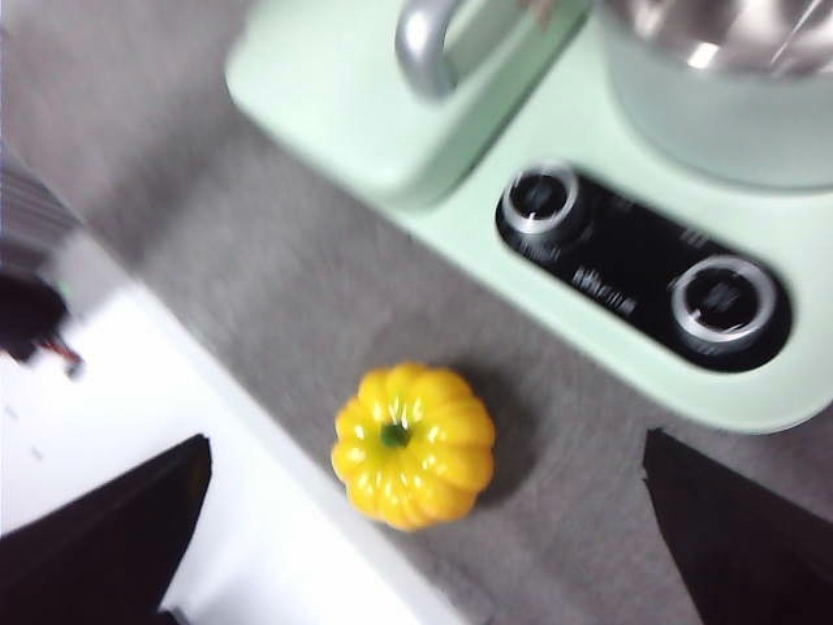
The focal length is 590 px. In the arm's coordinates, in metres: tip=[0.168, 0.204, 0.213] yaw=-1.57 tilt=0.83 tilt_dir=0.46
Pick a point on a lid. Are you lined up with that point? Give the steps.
Lid: pixel (316, 74)
Spot straight below the gripper: (597, 496)
Offset right in the picture ≈ -0.108 m
Offset up in the picture ≈ 0.208 m
Picture right, in the arm's axes = (cos(yaw), sin(yaw)) = (cos(-1.57), sin(-1.57)) = (0.001, -1.000)
Picture up, in the arm's axes = (-sin(yaw), cos(yaw)) = (1.000, 0.001)
Move = offset right × picture right + offset up × picture up = -0.108 × (0.001, -1.000) + 0.208 × (1.000, 0.001) = (0.208, 0.108) m
New position = tip + move = (0.168, 0.204) + (0.208, 0.108) = (0.376, 0.312) m
Length of the move = √(0.208² + 0.108²) = 0.234 m
Lined up (within 0.02 m)? 0.234 ≥ 0.02, so no
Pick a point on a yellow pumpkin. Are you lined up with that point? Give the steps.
Yellow pumpkin: pixel (411, 452)
Spot straight below the gripper: (597, 496)
Offset right in the picture ≈ -0.075 m
Offset up in the picture ≈ 0.017 m
Picture right, in the arm's axes = (cos(yaw), sin(yaw)) = (cos(-1.57), sin(-1.57)) = (0.001, -1.000)
Picture up, in the arm's axes = (-sin(yaw), cos(yaw)) = (1.000, 0.001)
Move = offset right × picture right + offset up × picture up = -0.075 × (0.001, -1.000) + 0.017 × (1.000, 0.001) = (0.017, 0.075) m
New position = tip + move = (0.168, 0.204) + (0.017, 0.075) = (0.185, 0.279) m
Length of the move = √(0.017² + 0.075²) = 0.077 m
Lined up (within 0.02 m)? 0.077 ≥ 0.02, so no
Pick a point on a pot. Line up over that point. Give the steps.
Pot: pixel (724, 81)
Spot straight below the gripper: (597, 496)
Offset right in the picture ≈ 0.072 m
Offset up in the picture ≈ 0.116 m
Picture right, in the arm's axes = (cos(yaw), sin(yaw)) = (cos(-1.57), sin(-1.57)) = (0.001, -1.000)
Picture up, in the arm's axes = (-sin(yaw), cos(yaw)) = (1.000, 0.001)
Move = offset right × picture right + offset up × picture up = 0.072 × (0.001, -1.000) + 0.116 × (1.000, 0.001) = (0.116, -0.072) m
New position = tip + move = (0.168, 0.204) + (0.116, -0.072) = (0.284, 0.132) m
Length of the move = √(0.116² + (-0.072)²) = 0.137 m
Lined up to begin with (within 0.02 m)? 0.137 ≥ 0.02, so no
